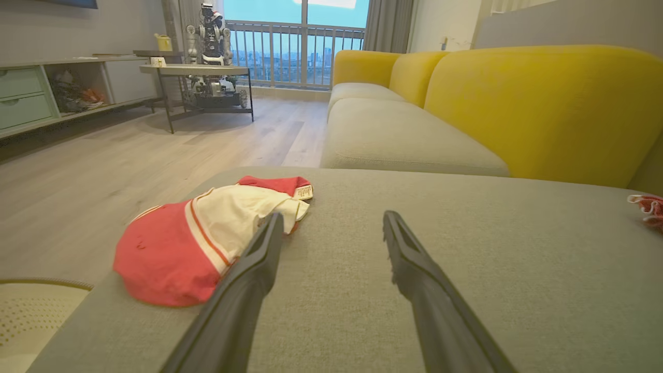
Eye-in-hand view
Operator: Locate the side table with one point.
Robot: (196,70)
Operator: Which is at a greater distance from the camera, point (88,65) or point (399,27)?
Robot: point (399,27)
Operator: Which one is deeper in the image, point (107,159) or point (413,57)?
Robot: point (413,57)
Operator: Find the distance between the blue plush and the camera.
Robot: This image doesn't seem to have a blue plush in it.
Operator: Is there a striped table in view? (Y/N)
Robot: N
